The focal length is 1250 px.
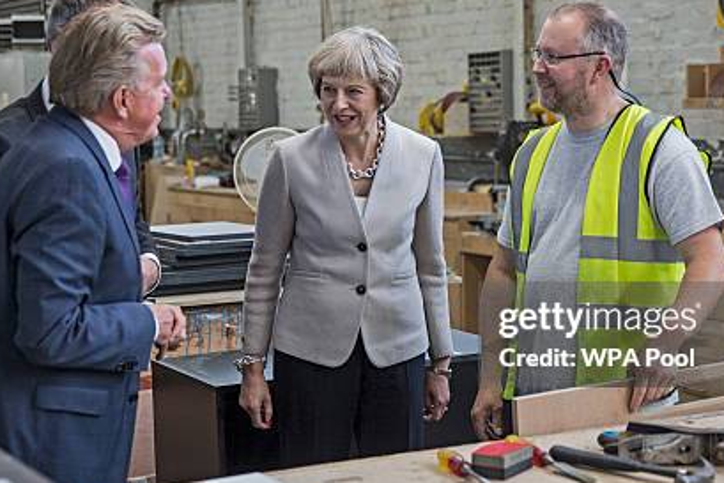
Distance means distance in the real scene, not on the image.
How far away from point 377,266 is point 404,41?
5212mm

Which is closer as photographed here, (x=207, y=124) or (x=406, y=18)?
(x=406, y=18)

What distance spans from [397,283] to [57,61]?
2.92 feet

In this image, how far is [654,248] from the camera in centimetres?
227

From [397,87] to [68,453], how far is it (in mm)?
1022

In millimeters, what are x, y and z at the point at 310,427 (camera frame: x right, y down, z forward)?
(-101, 368, 2477)

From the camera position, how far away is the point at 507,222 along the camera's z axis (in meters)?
2.55

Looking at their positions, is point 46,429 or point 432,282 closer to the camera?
point 46,429

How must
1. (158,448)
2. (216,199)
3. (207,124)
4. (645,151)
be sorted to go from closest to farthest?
(645,151) < (158,448) < (216,199) < (207,124)

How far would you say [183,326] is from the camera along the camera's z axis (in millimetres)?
2053

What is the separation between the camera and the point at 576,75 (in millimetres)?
2308

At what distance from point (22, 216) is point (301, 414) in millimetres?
848

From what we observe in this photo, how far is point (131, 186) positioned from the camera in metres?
2.28

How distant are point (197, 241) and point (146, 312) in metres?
1.52

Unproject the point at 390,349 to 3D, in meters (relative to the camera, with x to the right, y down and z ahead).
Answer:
(0.06, 0.22, 2.50)

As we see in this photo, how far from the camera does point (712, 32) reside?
552cm

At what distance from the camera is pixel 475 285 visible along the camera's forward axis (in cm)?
549

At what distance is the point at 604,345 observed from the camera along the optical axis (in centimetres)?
231

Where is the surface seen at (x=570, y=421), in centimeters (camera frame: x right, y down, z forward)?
(32, 28, 190)

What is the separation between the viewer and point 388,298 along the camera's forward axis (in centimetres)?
251

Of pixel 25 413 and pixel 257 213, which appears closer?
pixel 25 413

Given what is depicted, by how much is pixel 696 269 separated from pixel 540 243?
1.03 ft

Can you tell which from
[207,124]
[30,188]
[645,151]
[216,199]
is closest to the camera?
[30,188]
